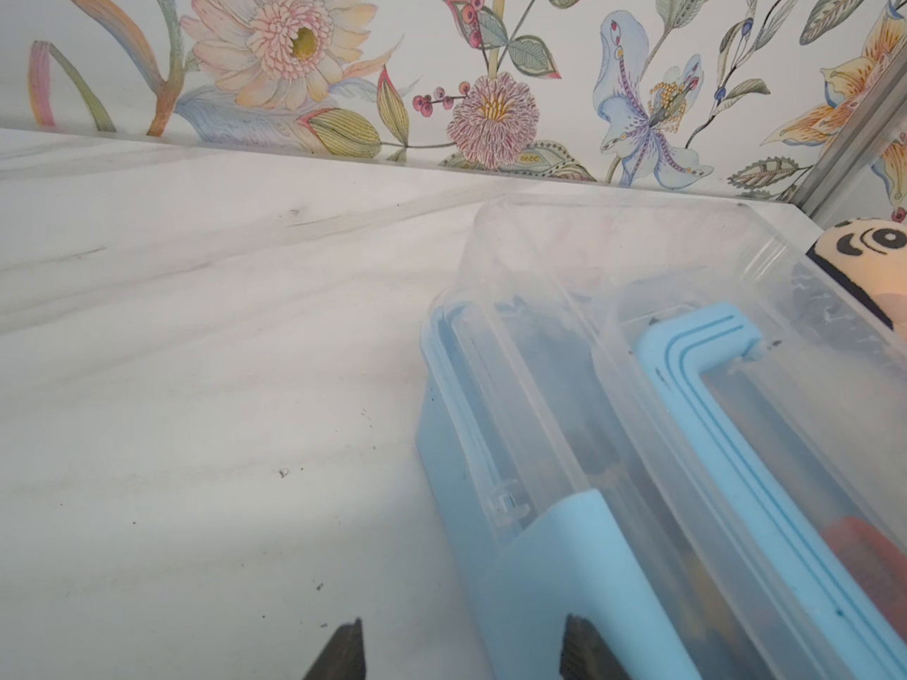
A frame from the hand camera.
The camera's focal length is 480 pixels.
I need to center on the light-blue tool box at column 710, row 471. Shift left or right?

Right

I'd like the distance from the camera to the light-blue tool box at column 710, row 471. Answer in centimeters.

~11.0 centimetres

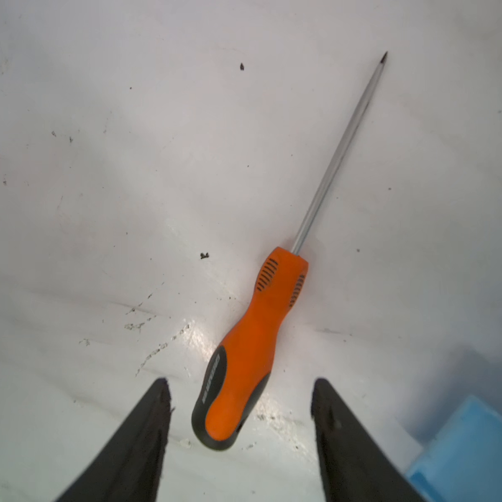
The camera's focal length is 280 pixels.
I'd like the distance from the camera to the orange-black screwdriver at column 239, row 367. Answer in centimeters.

~13.4 centimetres

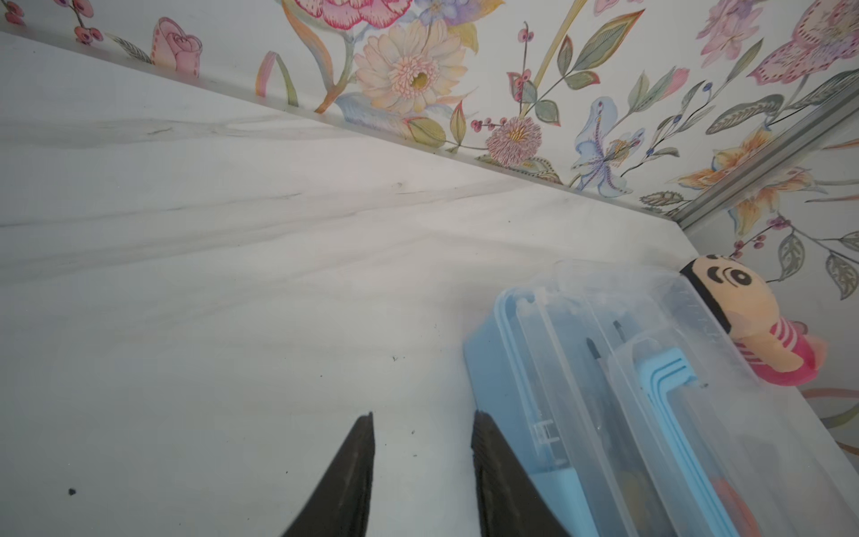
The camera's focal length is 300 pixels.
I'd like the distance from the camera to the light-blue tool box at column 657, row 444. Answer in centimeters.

~14.4 centimetres

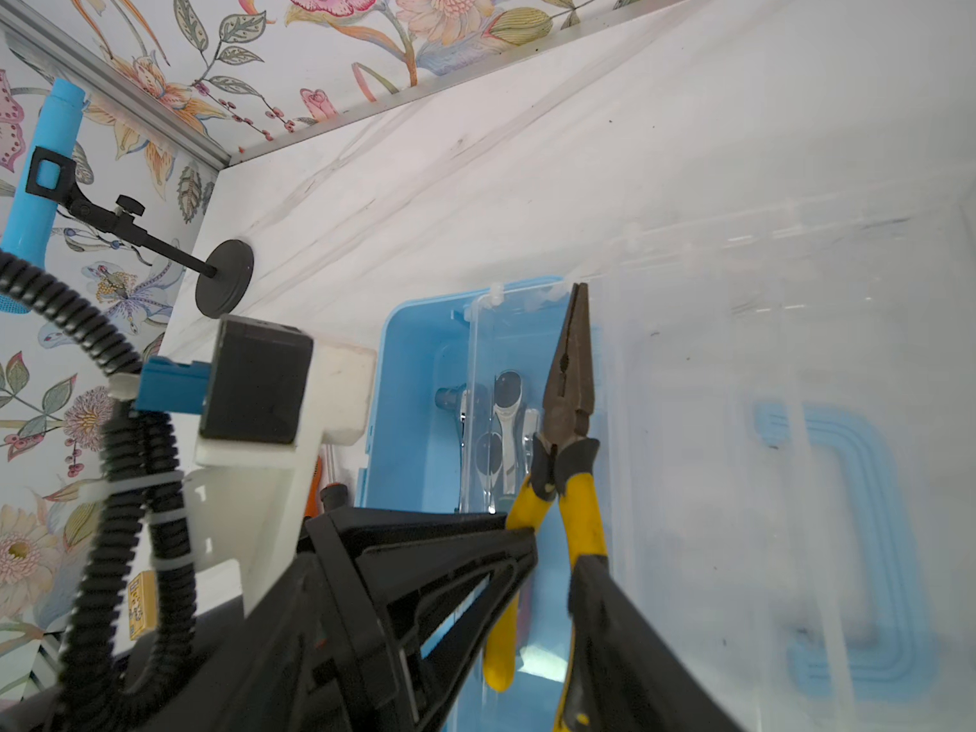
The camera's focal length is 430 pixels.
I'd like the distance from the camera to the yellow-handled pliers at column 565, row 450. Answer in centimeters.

~17.5 centimetres

